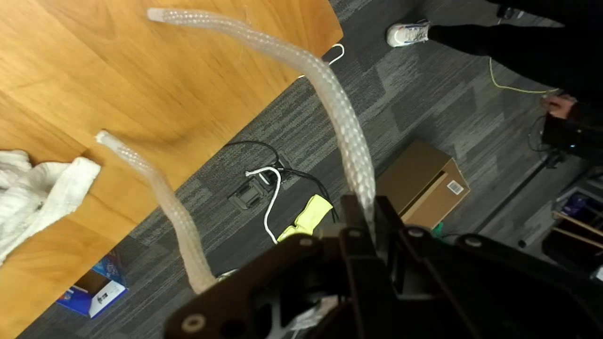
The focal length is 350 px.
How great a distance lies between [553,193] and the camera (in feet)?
10.85

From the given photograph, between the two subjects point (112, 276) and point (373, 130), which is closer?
point (112, 276)

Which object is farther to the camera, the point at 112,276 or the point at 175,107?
the point at 112,276

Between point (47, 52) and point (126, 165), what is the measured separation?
12.6 centimetres

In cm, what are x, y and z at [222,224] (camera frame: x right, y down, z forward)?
(-37.1, 24.4, 159.4)

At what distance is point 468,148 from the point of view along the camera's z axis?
224.9 centimetres

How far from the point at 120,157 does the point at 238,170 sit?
44.77 inches

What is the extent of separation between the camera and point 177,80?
35.4 cm

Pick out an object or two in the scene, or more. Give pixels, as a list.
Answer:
- rope [274,197]

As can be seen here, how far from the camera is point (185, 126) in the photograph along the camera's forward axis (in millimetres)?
382

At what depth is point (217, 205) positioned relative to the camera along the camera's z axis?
1532 millimetres

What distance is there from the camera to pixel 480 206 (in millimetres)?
2712

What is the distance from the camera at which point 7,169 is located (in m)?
0.31

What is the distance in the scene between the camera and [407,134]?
1.89 meters

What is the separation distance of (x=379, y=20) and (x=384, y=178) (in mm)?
833

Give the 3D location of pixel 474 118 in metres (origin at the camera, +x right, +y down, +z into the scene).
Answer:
(1.057, -0.325, 2.130)

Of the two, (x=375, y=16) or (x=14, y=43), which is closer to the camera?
(x=14, y=43)

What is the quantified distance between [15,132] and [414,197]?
1708 millimetres
